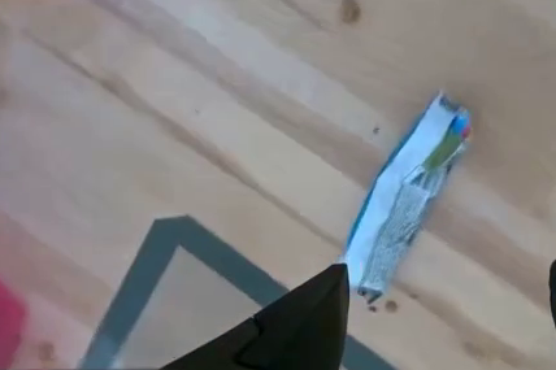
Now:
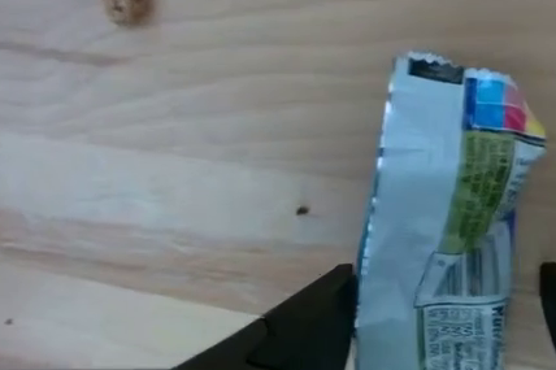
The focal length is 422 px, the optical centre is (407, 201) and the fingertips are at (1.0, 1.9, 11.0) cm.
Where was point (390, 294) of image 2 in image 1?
[397, 176]
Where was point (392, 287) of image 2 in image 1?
[397, 172]
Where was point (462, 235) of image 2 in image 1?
[430, 163]
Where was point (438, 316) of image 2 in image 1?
[407, 190]
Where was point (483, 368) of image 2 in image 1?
[414, 218]
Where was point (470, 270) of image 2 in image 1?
[426, 179]
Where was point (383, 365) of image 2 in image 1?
[381, 202]
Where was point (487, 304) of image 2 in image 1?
[427, 194]
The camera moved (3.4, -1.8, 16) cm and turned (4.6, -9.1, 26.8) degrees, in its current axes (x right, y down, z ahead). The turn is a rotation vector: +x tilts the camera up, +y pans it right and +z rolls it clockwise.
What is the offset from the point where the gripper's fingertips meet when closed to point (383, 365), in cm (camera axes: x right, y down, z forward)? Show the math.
In image 1: (381, 202)
Lens distortion: small
Corrected for the turn = (381, 202) rotated by (-4.6, 9.1, -26.8) degrees = (457, 231)
Parallax in y = 231 - 365 = -134 px
Pixels from centre = 231 - 201 = 30 px
Depth = (focal length · move down - pixels from centre · move ahead) / parallax = (422 · (-1.8) - 30 · 16) / (-134) = (-759.6 - 480) / (-134) = -1239.6 / (-134) = 9.3 cm
Right of the camera = (x - centre x) · depth / focal length = (383 - 407) · 9.3 / 422 = -0.5 cm
Down from the camera = (y - centre y) · depth / focal length = (365 - 201) · 9.3 / 422 = 3.6 cm
Offset = (right, down, depth) - fingertips = (-0.5, 3.6, 9.3) - (1.0, 1.9, 11.0) = (-1.5, 1.7, -1.7) cm
Would closing now pinch that exact spot? maybe
